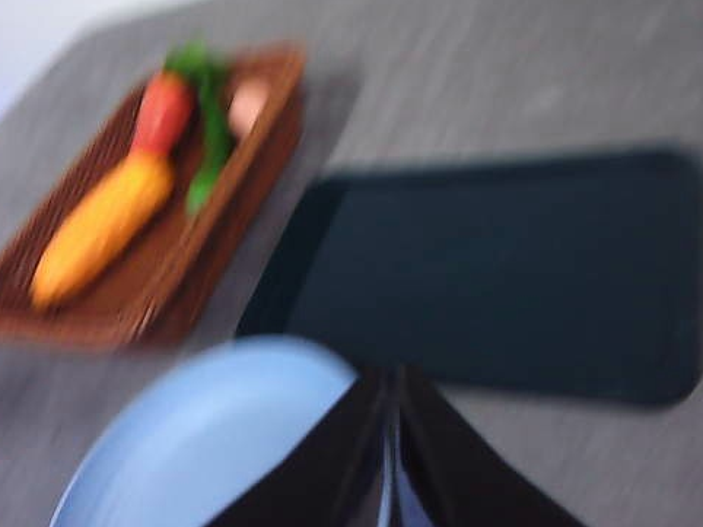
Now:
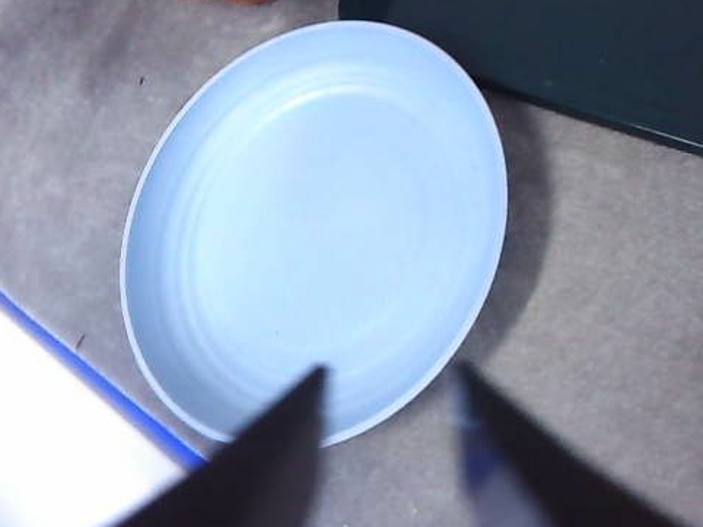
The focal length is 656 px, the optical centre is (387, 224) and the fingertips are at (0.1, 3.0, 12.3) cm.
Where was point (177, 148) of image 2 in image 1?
[93, 478]
